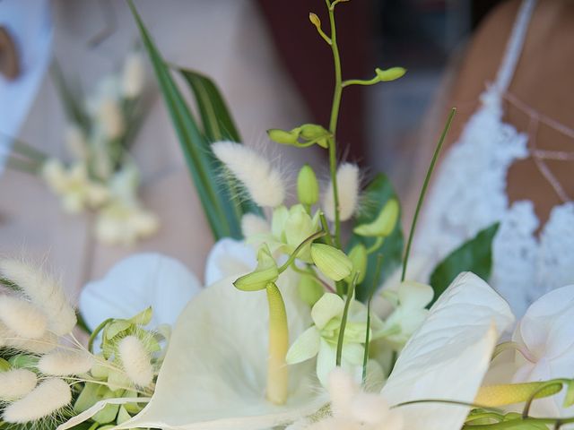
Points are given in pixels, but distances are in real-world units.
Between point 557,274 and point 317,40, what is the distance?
805 millimetres

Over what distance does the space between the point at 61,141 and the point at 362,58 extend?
83cm

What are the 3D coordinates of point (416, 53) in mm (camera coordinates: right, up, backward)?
(449, 561, -2385)

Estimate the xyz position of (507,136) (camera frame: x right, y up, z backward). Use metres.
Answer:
(0.22, 0.08, -0.68)

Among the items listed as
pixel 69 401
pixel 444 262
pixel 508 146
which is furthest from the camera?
pixel 508 146

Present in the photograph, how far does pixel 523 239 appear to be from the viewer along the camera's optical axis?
596mm

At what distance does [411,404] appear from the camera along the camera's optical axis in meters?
0.24

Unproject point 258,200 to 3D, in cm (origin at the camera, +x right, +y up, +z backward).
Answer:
(-1, 1, -29)

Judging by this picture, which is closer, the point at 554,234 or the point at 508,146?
the point at 554,234

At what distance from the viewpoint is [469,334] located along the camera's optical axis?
0.23 meters

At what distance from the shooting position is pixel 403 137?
2.11 m

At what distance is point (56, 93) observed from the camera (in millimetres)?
866

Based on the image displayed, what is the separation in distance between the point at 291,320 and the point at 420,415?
0.10 m

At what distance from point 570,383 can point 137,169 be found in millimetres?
709

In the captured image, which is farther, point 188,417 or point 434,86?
point 434,86

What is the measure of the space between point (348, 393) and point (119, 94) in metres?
0.72

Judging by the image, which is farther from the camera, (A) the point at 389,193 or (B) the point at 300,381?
(A) the point at 389,193

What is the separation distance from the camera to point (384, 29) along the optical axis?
2.42 m

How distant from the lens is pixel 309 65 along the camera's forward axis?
125 cm

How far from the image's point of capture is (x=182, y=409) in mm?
262

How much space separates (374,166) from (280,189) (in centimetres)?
163

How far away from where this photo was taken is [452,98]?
83 cm

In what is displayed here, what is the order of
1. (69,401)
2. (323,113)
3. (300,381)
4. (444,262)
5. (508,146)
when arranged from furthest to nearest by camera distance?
(323,113)
(508,146)
(444,262)
(300,381)
(69,401)
